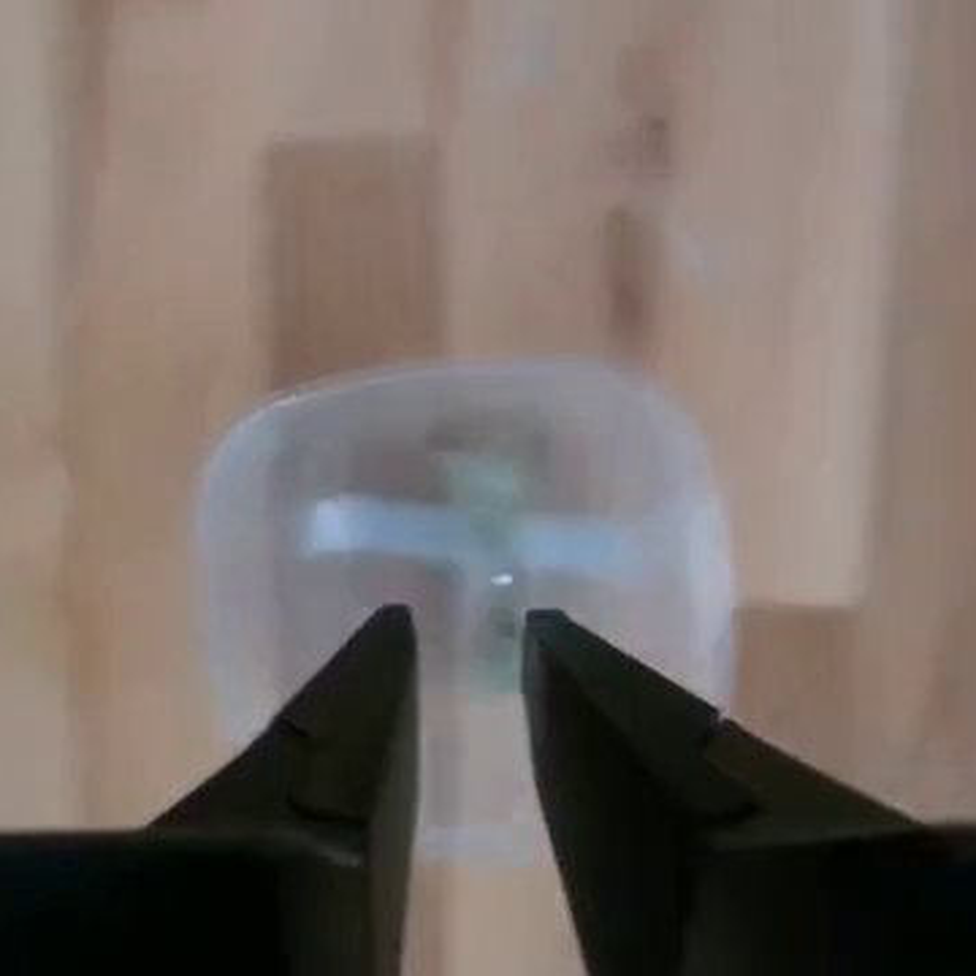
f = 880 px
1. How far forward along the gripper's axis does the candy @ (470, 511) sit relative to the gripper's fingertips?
Around 93 millimeters forward.
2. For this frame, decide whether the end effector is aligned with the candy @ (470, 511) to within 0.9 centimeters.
No
